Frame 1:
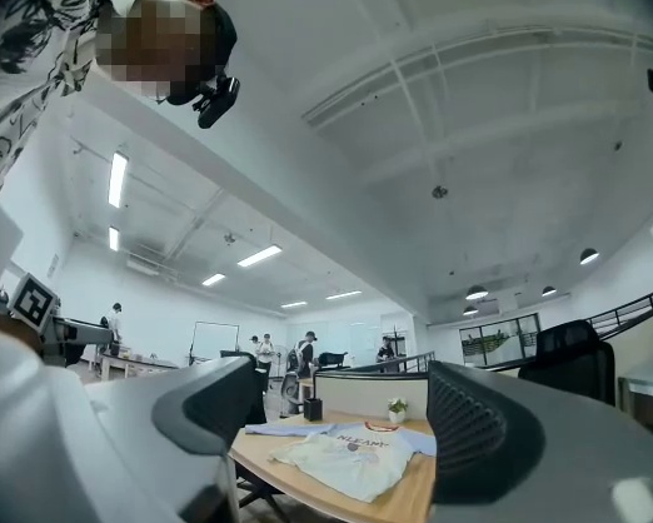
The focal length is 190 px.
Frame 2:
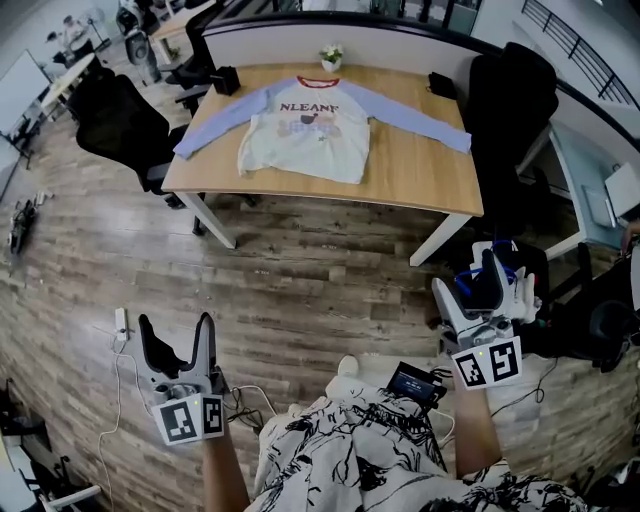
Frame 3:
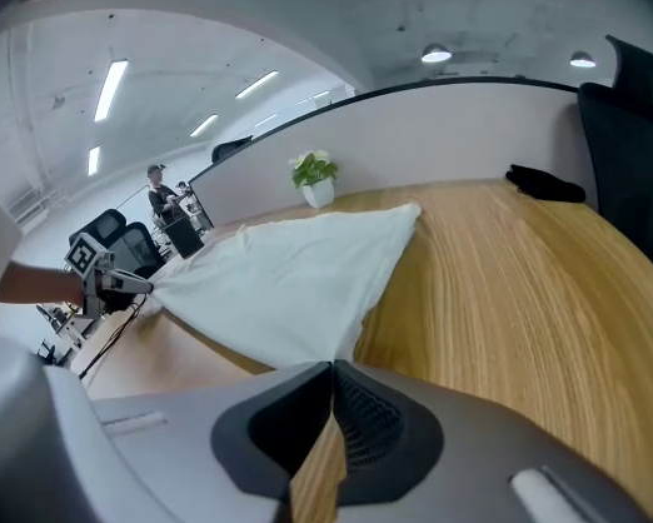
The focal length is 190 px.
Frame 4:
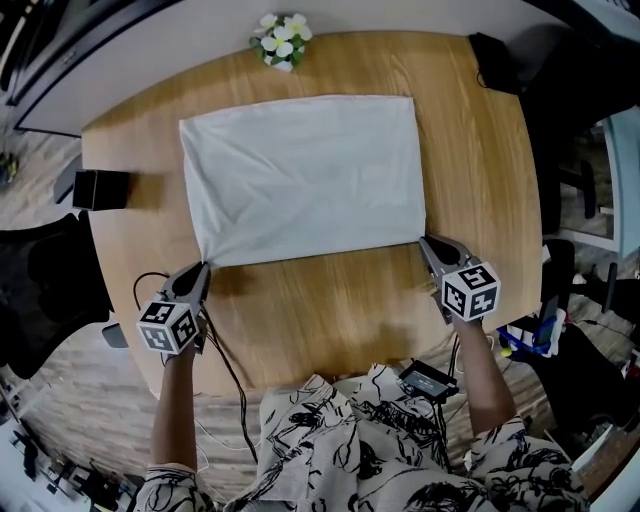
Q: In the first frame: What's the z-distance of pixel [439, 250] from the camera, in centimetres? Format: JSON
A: {"answer_cm": 430}
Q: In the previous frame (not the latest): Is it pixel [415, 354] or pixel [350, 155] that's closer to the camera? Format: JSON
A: {"answer": "pixel [415, 354]"}
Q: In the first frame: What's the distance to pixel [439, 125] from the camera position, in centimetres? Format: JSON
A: {"answer_cm": 192}
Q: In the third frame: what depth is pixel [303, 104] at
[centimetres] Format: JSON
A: {"answer_cm": 407}
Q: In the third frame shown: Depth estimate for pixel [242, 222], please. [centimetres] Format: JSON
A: {"answer_cm": 70}
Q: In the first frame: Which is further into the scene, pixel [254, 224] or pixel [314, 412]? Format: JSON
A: {"answer": "pixel [254, 224]"}
